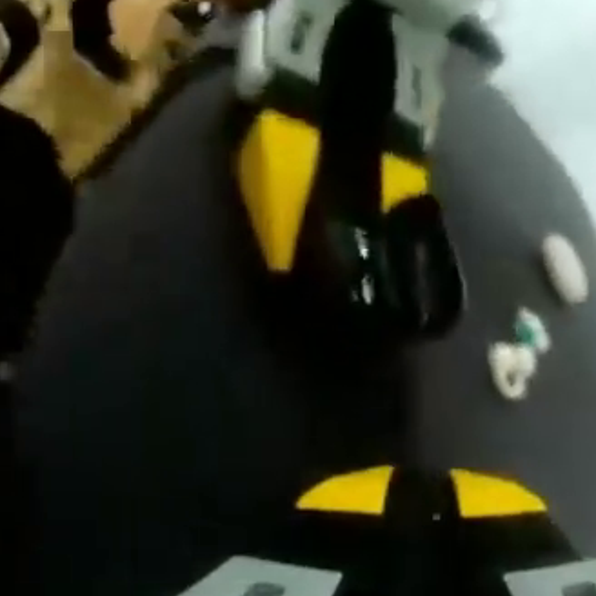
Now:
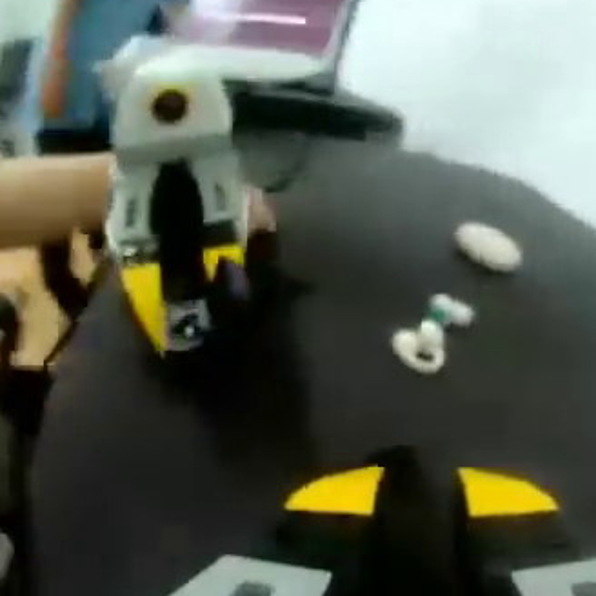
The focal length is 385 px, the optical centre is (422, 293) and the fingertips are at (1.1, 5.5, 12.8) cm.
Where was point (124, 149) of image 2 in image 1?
out of view
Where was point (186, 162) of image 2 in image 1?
[391, 13]
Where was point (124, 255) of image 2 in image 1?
[268, 86]
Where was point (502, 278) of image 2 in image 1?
[567, 312]
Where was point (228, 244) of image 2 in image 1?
[413, 162]
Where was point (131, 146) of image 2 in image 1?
out of view
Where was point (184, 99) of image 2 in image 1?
out of view
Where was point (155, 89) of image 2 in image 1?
out of view
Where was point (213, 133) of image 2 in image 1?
[452, 7]
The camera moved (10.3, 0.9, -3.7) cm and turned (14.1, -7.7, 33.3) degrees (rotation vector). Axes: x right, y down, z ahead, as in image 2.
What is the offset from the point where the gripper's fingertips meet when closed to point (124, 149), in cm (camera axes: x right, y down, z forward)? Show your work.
Match in image 1: out of view, so can't triangulate
Depth by eye ~ 16.7 cm
Right of the camera ~ -17.8 cm
Down from the camera ~ -8.6 cm
From the fingertips = (right, down, depth) - fingertips = (-17.8, -8.6, 16.7) - (1.1, 5.5, 12.8) = (-18.9, -14.1, 3.9) cm
Between the fingers? no
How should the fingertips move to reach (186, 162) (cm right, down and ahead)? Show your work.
Match in image 1: (391, 13)
Lens distortion: too large to triangulate
Depth by eye ~ 20.0 cm
Right of the camera ~ -14.9 cm
Down from the camera ~ -8.3 cm
From the fingertips = (right, down, depth) - fingertips = (-14.9, -8.3, 20.0) - (1.1, 5.5, 12.8) = (-16.0, -13.8, 7.2) cm
Between the fingers? no
